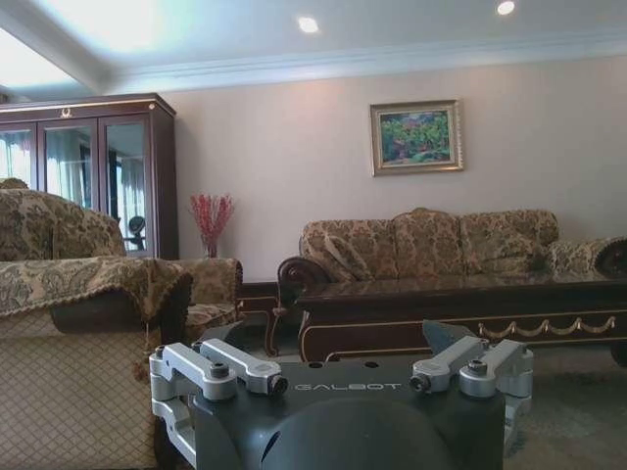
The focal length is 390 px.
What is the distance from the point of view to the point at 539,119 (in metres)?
3.310

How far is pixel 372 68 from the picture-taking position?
340.5 centimetres

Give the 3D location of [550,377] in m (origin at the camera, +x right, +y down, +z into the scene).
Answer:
(1.112, 0.644, 1.808)

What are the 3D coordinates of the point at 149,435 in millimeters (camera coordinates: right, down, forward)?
(-471, 554, 1094)

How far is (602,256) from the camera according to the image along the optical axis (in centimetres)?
233.5

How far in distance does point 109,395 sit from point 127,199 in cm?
232.0

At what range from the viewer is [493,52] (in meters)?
3.353

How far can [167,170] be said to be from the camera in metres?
3.240

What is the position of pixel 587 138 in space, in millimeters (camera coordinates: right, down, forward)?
(2338, -881, 3278)

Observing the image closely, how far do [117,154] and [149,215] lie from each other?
0.588 metres

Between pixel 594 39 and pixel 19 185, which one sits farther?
pixel 594 39

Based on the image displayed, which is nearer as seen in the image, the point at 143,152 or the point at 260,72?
the point at 143,152

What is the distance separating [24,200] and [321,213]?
2239mm

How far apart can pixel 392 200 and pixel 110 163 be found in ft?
7.671

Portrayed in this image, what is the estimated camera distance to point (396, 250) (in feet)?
9.903

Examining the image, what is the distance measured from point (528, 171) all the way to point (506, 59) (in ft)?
3.333

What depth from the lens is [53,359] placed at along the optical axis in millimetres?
1133

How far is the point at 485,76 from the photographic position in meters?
3.360

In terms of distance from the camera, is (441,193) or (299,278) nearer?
(299,278)

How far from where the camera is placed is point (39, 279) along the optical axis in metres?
1.019

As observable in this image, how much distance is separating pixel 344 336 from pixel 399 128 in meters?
2.514

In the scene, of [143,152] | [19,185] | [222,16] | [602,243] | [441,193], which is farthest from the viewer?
[441,193]

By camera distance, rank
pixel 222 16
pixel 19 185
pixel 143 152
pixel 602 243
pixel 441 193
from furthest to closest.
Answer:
pixel 441 193, pixel 143 152, pixel 222 16, pixel 602 243, pixel 19 185
